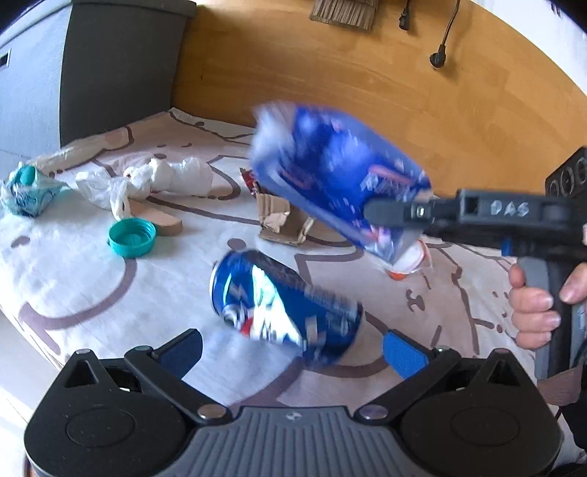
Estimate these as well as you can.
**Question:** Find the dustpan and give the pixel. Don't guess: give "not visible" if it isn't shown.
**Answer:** not visible

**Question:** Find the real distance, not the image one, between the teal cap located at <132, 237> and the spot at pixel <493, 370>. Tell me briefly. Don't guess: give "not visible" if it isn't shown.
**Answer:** Best guess: 11.6 inches.

